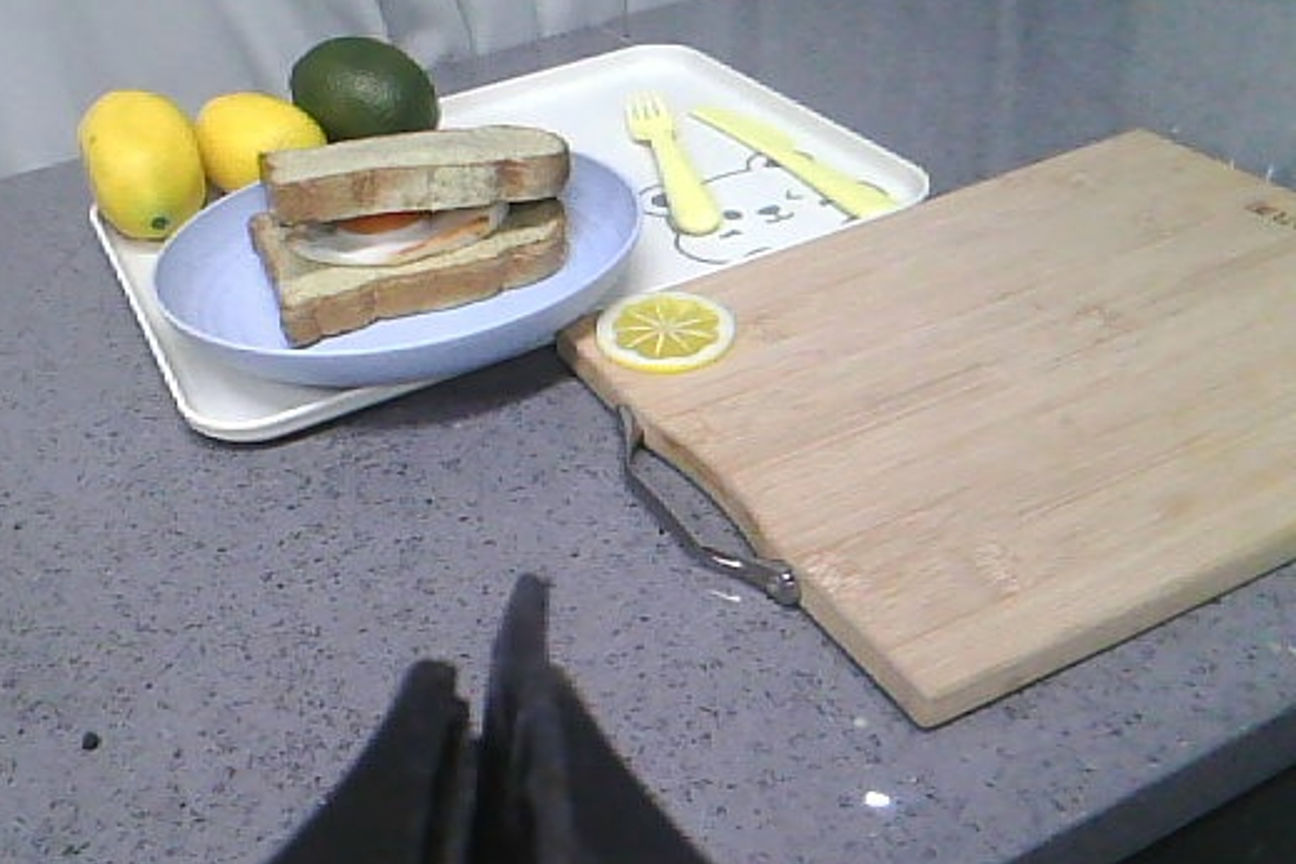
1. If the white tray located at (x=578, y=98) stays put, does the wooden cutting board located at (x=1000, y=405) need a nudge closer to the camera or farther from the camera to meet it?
farther
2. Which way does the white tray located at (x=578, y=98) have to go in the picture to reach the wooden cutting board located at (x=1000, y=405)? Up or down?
down
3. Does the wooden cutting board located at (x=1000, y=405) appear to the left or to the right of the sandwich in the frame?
right
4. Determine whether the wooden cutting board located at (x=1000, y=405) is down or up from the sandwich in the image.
down
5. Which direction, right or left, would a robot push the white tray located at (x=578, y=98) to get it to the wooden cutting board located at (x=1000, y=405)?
right
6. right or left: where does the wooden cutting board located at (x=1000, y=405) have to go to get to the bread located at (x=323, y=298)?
left
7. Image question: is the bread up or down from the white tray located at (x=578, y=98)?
down
